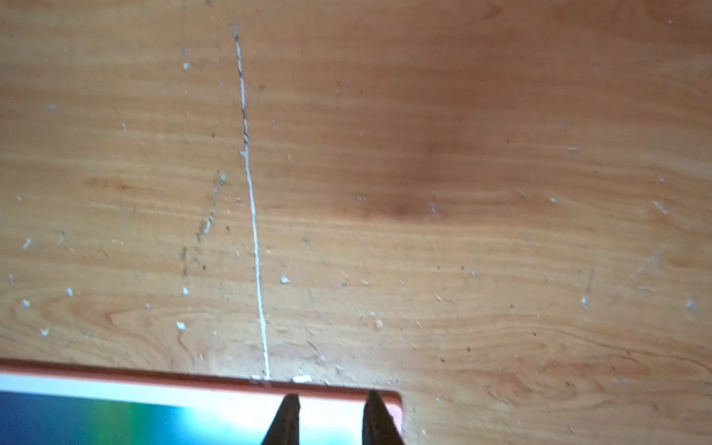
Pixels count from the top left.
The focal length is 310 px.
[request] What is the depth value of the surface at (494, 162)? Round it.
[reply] Its depth is about 6 in.
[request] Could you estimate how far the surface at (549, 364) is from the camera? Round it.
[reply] Looks like 7 in.
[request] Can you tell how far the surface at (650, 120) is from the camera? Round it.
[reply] Maybe 6 in.
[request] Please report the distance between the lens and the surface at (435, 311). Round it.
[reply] It's roughly 6 in from the lens.
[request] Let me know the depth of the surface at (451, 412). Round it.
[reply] I'd say 7 in.
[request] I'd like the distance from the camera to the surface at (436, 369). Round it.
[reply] The depth is 7 in.
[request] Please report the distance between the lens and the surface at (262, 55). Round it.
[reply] Looks like 6 in.
